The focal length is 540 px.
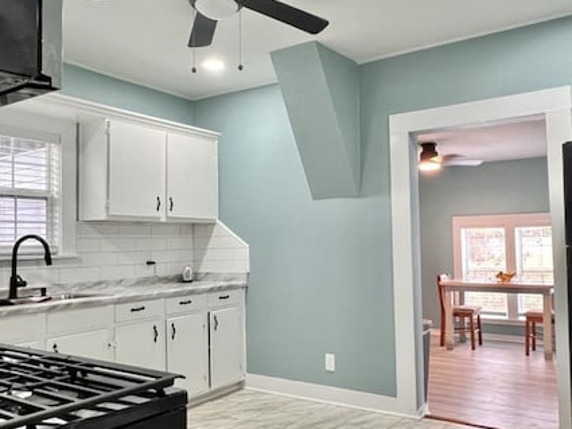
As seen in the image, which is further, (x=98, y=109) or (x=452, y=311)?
(x=452, y=311)

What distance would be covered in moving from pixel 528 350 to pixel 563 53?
3876 mm

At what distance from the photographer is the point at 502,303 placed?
7315 mm

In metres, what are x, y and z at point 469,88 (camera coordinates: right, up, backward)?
(1.24, 0.85, -3.59)

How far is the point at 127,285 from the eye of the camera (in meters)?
4.38

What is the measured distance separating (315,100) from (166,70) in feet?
4.13

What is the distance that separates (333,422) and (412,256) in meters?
1.28

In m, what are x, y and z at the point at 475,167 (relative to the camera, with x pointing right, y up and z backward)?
(2.71, 0.67, -7.56)

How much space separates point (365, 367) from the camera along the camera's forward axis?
3953 mm

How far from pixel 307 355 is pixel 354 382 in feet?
1.48

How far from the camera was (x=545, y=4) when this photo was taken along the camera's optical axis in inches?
122

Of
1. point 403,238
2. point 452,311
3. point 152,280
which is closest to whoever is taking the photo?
point 403,238

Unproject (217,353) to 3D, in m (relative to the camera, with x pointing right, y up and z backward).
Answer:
(-0.54, -1.11, -4.32)

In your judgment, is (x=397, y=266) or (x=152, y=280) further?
(x=152, y=280)

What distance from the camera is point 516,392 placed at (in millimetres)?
4408

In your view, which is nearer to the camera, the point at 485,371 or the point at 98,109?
the point at 98,109

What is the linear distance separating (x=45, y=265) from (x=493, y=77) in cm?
332

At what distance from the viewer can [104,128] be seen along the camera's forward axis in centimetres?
399

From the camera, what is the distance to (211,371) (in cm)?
426

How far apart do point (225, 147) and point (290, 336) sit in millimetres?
1769

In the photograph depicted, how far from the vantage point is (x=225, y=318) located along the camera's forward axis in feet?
14.5

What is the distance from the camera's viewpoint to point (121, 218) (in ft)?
13.3

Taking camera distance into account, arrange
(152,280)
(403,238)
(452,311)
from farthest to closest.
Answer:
(452,311) > (152,280) > (403,238)
